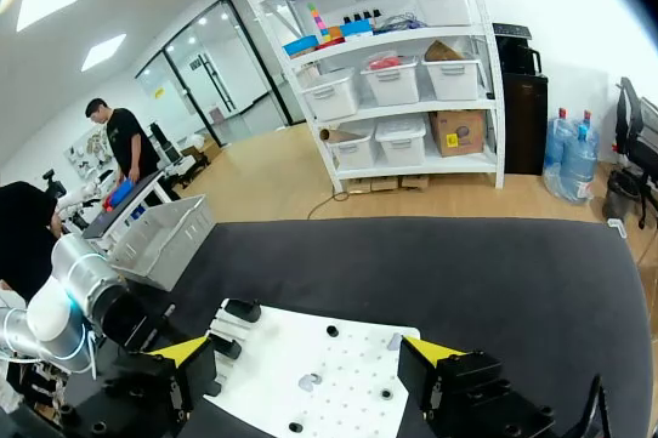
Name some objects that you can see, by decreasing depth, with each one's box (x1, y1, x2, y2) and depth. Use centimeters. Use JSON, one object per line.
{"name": "brown cardboard box", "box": [345, 178, 371, 194], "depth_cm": 175.1}
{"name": "brown cardboard box", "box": [371, 176, 398, 192], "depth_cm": 164.5}
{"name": "white storage bin", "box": [330, 123, 376, 170], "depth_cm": 156.6}
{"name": "brown cardboard box", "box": [401, 175, 430, 189], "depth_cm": 154.6}
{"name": "white storage bin", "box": [375, 115, 426, 167], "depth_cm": 136.2}
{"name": "white metal shelf", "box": [336, 137, 497, 180], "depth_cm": 127.8}
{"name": "white metal shelf", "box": [314, 89, 497, 126], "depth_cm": 127.4}
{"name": "brown cardboard box", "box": [430, 110, 486, 158], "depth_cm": 127.0}
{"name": "white storage bin", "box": [302, 68, 358, 121], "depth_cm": 123.1}
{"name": "white storage bin", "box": [362, 57, 419, 106], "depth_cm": 109.5}
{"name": "white storage bin", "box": [422, 59, 481, 101], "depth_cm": 93.8}
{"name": "white storage bin", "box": [108, 195, 215, 291], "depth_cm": 66.1}

